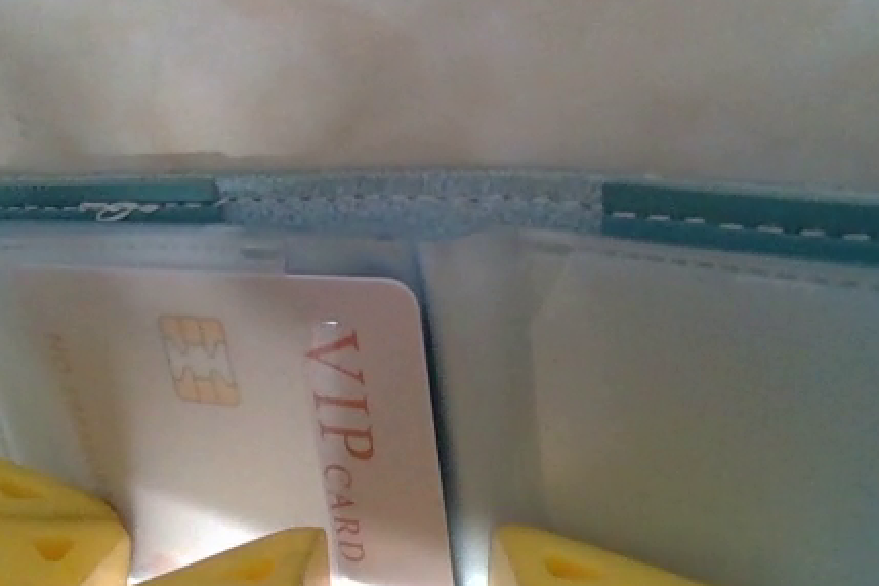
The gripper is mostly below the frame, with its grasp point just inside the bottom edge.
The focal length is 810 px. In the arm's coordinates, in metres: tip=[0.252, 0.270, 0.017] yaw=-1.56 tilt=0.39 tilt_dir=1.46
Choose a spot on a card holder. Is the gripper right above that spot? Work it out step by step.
Card holder: at (775, 357)
Spot straight below the gripper: (411, 565)
Error right in the picture ≈ 0.033 m
Error up in the picture ≈ 0.032 m
Picture right, in the arm's axes = (cos(yaw), sin(yaw)) = (cos(-1.56), sin(-1.56)) = (0.011, -1.000)
Picture up, in the arm's axes = (-sin(yaw), cos(yaw)) = (1.000, 0.011)
Move = error right × picture right + error up × picture up = 0.033 × (0.011, -1.000) + 0.032 × (1.000, 0.011) = (0.032, -0.033) m
Target = tip + move = (0.252, 0.270) + (0.032, -0.033) = (0.284, 0.237) m
Distance to move = √(0.032² + (-0.033)²) = 0.046 m
Lined up (within 0.02 m)? 0.046 ≥ 0.02, so no
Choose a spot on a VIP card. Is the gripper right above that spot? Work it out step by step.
VIP card: at (263, 416)
Spot straight below the gripper: (411, 565)
Error right in the picture ≈ -0.018 m
Error up in the picture ≈ 0.017 m
Picture right, in the arm's axes = (cos(yaw), sin(yaw)) = (cos(-1.56), sin(-1.56)) = (0.011, -1.000)
Picture up, in the arm's axes = (-sin(yaw), cos(yaw)) = (1.000, 0.011)
Move = error right × picture right + error up × picture up = -0.018 × (0.011, -1.000) + 0.017 × (1.000, 0.011) = (0.017, 0.018) m
Target = tip + move = (0.252, 0.270) + (0.017, 0.018) = (0.269, 0.288) m
Distance to move = √(0.017² + 0.018²) = 0.025 m
Lined up (within 0.02 m)? 0.025 ≥ 0.02, so no
